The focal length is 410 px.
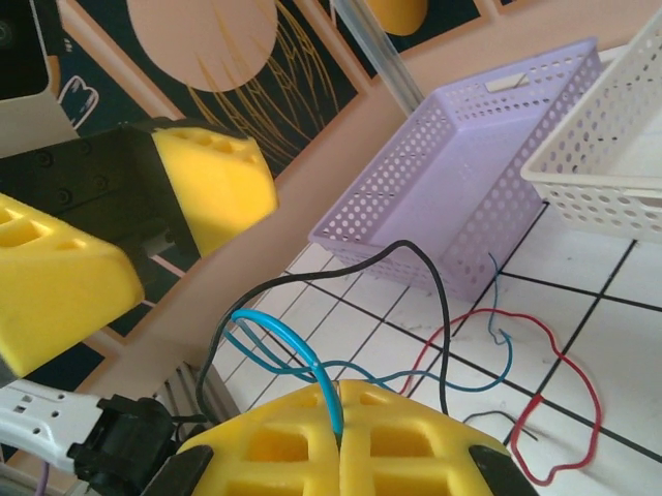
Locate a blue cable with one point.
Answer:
(312,359)

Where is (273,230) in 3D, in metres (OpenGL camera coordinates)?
(-0.112, 0.042, -0.805)

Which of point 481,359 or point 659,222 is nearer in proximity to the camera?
point 659,222

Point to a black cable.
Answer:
(414, 248)

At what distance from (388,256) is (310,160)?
45.0 cm

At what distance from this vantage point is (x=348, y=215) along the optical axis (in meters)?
0.595

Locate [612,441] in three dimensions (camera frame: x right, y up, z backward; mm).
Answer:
(178, -120, -256)

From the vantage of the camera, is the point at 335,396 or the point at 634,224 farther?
the point at 634,224

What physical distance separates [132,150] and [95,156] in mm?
16

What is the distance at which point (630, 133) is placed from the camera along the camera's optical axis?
0.413 metres

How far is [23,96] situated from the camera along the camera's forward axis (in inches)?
5.78

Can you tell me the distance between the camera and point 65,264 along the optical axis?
0.095 metres

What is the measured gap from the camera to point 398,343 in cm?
43.6

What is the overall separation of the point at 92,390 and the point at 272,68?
0.656 m

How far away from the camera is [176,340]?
74.1 centimetres

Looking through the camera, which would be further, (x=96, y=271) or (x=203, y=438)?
(x=96, y=271)

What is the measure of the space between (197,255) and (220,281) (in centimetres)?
59.7

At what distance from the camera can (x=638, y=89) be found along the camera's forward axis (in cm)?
40.7

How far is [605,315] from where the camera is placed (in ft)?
1.028
